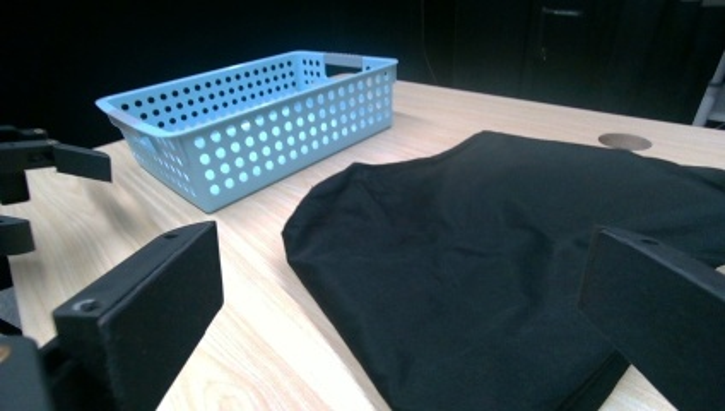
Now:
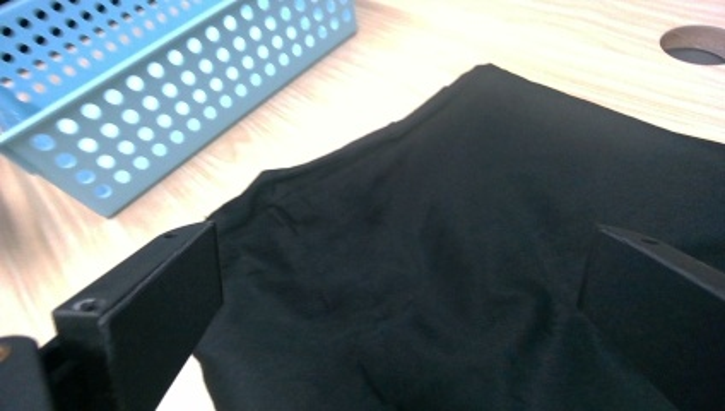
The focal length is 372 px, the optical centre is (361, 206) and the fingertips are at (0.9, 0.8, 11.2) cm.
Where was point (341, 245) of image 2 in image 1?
[403, 209]
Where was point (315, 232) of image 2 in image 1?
[387, 200]
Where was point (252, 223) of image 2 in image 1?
[345, 190]
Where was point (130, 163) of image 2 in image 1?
[237, 174]
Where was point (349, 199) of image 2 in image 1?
[408, 187]
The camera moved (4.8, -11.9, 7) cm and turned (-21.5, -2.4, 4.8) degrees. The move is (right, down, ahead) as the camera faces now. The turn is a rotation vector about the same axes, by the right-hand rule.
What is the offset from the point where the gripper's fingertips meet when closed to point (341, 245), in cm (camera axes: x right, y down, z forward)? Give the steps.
Match in image 1: (403, 209)
Lens distortion: small
Without the rotation = (403, 209) rotated by (21.5, 2.4, -4.8) degrees = (417, 58)
Disparity in y = 58 - 245 = -187 px
Pixels from centre = 58 - 206 = -148 px
Depth = (focal length * move down - pixels from centre * move ahead) / disparity = (372 * (-11.9) - (-148) * 7) / (-187) = (-4426.8 - (-1036)) / (-187) = -3390.8 / (-187) = 18.1 cm
Right of the camera = (x - centre x) * depth / focal length = (341 - 361) * 18.1 / 372 = -1.0 cm
Down from the camera = (y - centre y) * depth / focal length = (245 - 206) * 18.1 / 372 = 1.9 cm
Offset = (right, down, depth) - fingertips = (-1.0, 1.9, 18.1) - (0.9, 0.8, 11.2) = (-1.9, 1.1, 6.9) cm
Would closing now pinch that exact spot? no
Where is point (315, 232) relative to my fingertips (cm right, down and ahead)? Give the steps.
Match in image 1: (387, 200)
Lens distortion: small
Without the rotation = (387, 200) rotated by (21.5, 2.4, -4.8) degrees = (399, 49)
Disparity in y = 49 - 232 = -183 px
Pixels from centre = 49 - 206 = -157 px
Depth = (focal length * move down - pixels from centre * move ahead) / disparity = (372 * (-11.9) - (-157) * 7) / (-183) = (-4426.8 - (-1099)) / (-183) = -3327.8 / (-183) = 18.2 cm
Right of the camera = (x - centre x) * depth / focal length = (315 - 361) * 18.2 / 372 = -2.3 cm
Down from the camera = (y - centre y) * depth / focal length = (232 - 206) * 18.2 / 372 = 1.3 cm
Offset = (right, down, depth) - fingertips = (-2.3, 1.3, 18.2) - (0.9, 0.8, 11.2) = (-3.2, 0.5, 7.0) cm
Would closing now pinch that exact spot? no
